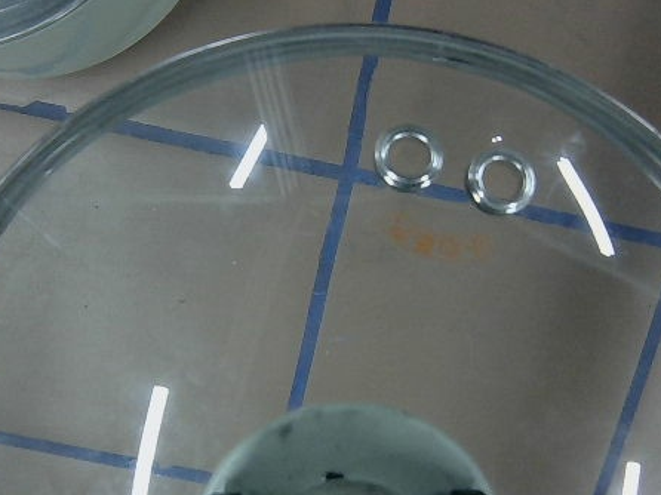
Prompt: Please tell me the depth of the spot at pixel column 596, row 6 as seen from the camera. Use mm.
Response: 451 mm

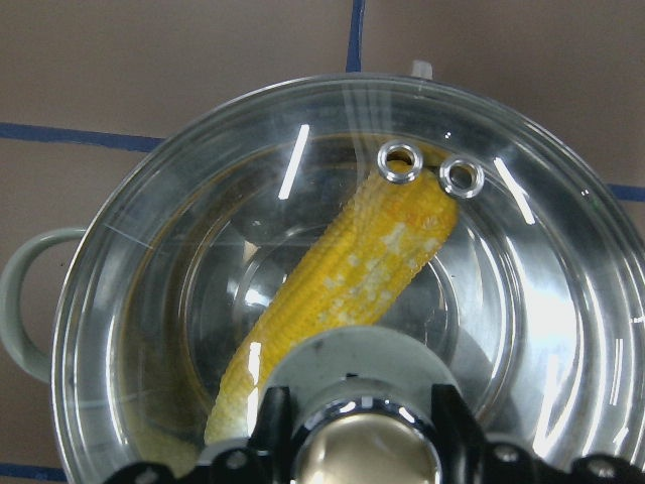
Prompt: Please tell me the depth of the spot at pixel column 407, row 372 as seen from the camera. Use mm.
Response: 150 mm

